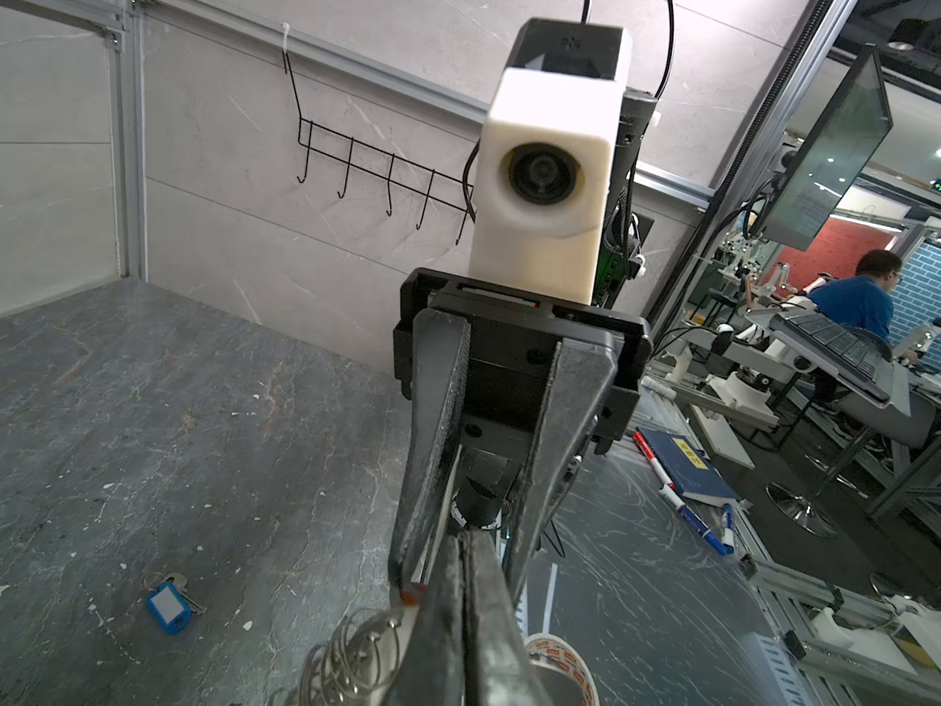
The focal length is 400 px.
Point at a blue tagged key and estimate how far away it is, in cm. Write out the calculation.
Pixel: (170, 609)
Opposite edges: (155, 589), (183, 627)
Span in the image = √((183 − 155)² + (627 − 589)²) = 47 px
Actual span ≈ 4.4 cm
Distance = focal length × actual span / span in the image = 400 × 4.4 / 47 = 37.4 cm
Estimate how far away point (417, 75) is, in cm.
63.4
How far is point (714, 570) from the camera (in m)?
0.622
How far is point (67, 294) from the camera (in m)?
0.681
